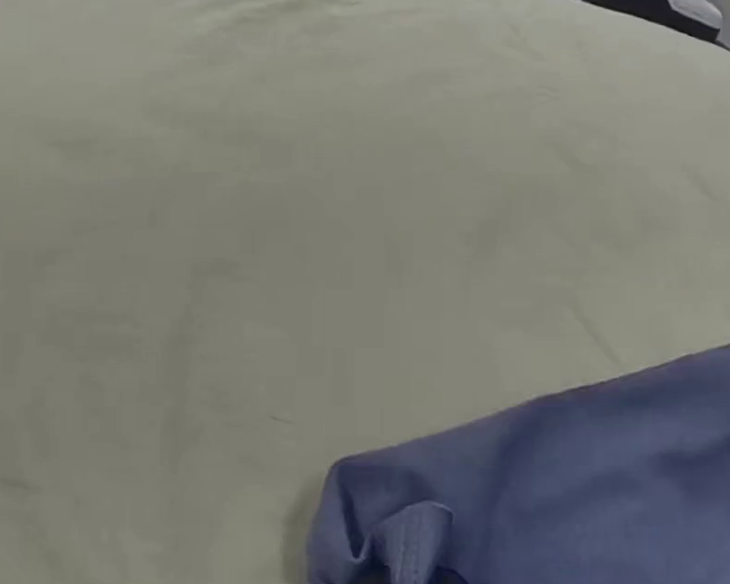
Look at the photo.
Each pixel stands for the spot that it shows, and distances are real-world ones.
The distance separating point (x=336, y=5) and point (x=182, y=555) is roughly 15.8 in.
The distance separating point (x=718, y=57) and point (x=149, y=508) is roughly 29.7 in.
The distance separating point (x=559, y=134) and point (x=317, y=104) is roughly 5.0 in.
The z-distance from the camera to point (x=505, y=304) is 6.5 in.
